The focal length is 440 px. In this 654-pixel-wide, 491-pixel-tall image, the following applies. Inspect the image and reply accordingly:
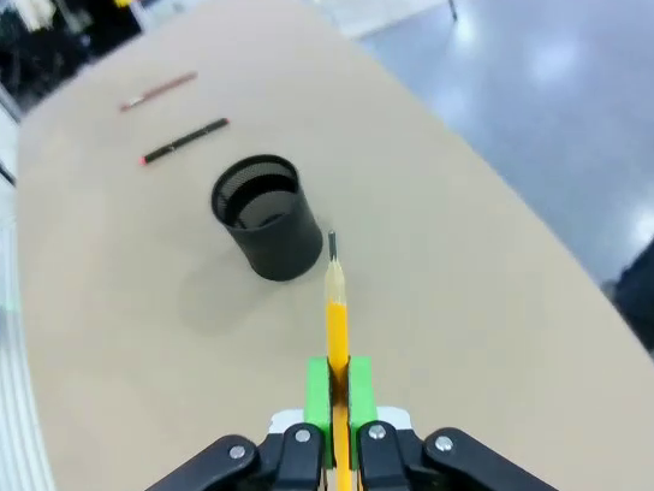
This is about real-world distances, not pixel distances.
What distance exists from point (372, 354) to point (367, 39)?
2.098 meters

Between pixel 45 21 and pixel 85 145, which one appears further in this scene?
pixel 45 21

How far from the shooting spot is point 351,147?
50.8cm

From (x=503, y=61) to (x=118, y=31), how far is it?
176.2cm

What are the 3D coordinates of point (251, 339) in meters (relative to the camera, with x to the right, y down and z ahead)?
(-0.073, 0.091, 0.412)

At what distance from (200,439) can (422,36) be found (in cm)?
219.5

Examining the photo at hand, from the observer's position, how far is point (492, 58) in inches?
74.54

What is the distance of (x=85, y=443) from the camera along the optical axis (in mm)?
383

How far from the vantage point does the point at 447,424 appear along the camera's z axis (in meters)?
0.345

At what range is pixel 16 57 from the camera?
2333mm

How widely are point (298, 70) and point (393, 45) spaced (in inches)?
66.18

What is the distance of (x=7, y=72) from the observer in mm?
2372

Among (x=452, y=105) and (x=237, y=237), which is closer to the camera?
(x=237, y=237)

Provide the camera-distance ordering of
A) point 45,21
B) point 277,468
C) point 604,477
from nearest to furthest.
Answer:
point 277,468 < point 604,477 < point 45,21

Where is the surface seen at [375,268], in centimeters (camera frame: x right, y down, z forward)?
(4.8, 2.3, 42.5)

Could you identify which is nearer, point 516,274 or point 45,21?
point 516,274

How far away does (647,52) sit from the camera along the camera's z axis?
5.842 feet

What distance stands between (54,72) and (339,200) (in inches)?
113.45

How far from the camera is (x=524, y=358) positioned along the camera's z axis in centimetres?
35.4

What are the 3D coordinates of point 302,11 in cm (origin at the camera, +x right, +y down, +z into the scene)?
(-4.4, -41.0, 68.9)

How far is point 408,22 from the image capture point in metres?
2.138

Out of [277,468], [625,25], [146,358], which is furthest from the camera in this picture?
[625,25]

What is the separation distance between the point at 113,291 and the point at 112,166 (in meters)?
0.213
